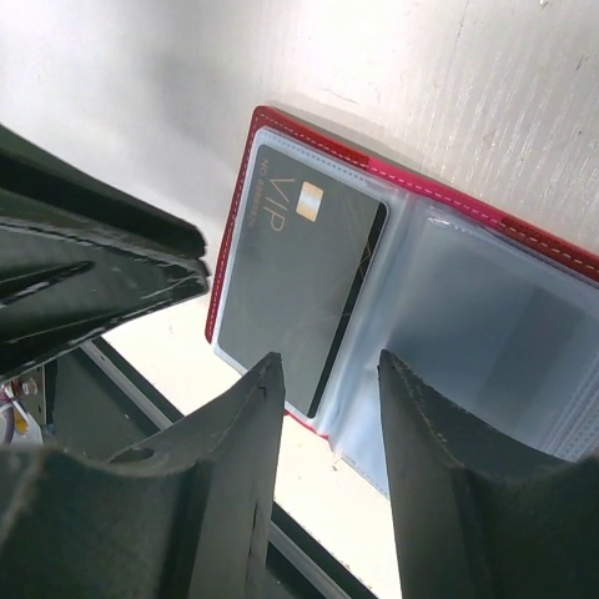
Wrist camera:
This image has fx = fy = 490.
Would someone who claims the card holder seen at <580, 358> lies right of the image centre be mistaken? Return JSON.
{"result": "no"}

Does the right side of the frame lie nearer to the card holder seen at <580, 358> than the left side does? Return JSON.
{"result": "yes"}

